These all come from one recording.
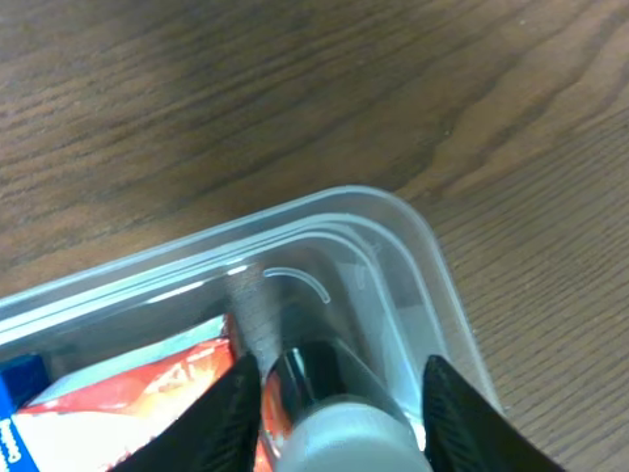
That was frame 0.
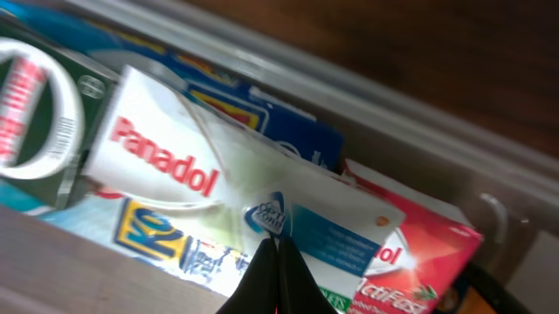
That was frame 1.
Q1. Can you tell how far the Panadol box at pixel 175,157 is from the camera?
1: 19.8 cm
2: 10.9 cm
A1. 2: 10.9 cm

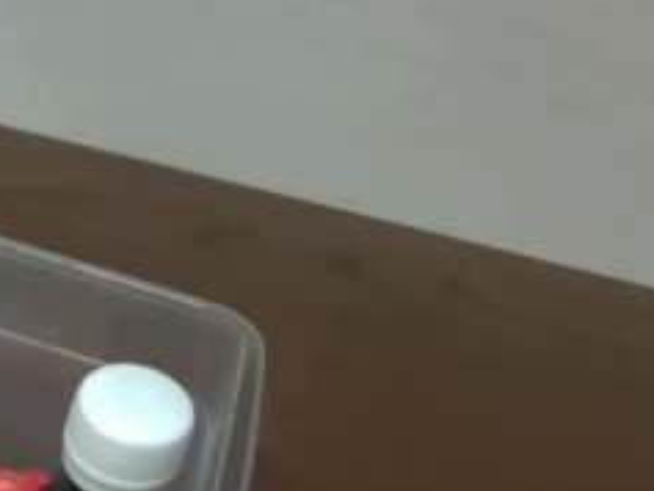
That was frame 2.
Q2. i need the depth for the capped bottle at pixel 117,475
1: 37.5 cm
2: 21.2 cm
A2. 2: 21.2 cm

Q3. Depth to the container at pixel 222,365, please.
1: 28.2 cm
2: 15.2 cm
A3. 1: 28.2 cm

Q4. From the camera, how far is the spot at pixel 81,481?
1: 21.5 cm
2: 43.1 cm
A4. 1: 21.5 cm

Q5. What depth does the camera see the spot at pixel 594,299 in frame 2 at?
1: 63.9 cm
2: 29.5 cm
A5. 1: 63.9 cm

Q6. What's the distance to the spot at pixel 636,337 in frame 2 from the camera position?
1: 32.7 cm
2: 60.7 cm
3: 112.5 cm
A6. 2: 60.7 cm

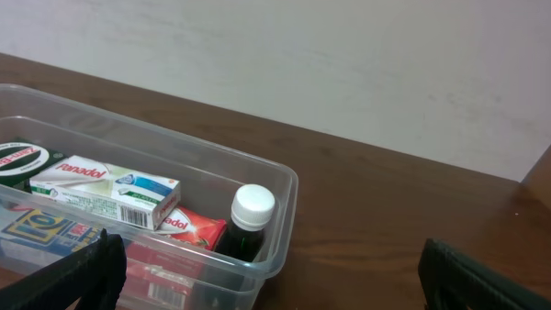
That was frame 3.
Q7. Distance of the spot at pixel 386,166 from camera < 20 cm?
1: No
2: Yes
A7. 1: No

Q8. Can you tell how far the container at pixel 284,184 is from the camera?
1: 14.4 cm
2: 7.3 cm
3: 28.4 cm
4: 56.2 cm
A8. 3: 28.4 cm

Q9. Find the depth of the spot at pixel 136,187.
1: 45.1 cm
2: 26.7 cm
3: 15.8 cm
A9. 2: 26.7 cm

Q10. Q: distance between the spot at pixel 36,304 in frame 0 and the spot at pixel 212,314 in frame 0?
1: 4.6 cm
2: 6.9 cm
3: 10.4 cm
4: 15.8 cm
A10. 2: 6.9 cm

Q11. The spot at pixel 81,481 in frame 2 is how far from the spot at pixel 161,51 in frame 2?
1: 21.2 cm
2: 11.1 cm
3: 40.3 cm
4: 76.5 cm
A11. 3: 40.3 cm

